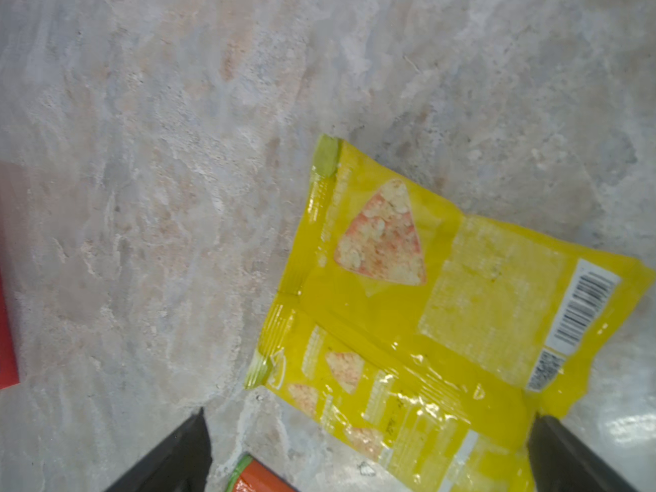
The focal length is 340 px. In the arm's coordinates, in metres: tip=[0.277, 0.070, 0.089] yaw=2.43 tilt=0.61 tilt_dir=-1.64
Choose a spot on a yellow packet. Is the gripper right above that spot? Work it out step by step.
Yellow packet: pixel (442, 320)
Where the gripper would land: (412, 376)
Error right in the picture: about 0.013 m
Error up in the picture: about 0.022 m
Picture right, in the arm's axes = (cos(yaw), sin(yaw)) = (cos(2.43), sin(2.43)) = (-0.757, 0.653)
Picture up, in the arm's axes = (-sin(yaw), cos(yaw)) = (-0.653, -0.757)
Move = error right * picture right + error up * picture up = 0.013 * (-0.757, 0.653) + 0.022 * (-0.653, -0.757) = (-0.024, -0.008) m
Target = tip + move = (0.277, 0.070) + (-0.024, -0.008) = (0.253, 0.062) m
Distance to move = sqrt((-0.024)^2 + (-0.008)^2) = 0.025 m
Lined up (within 0.02 m)? 0.025 >= 0.02, so no
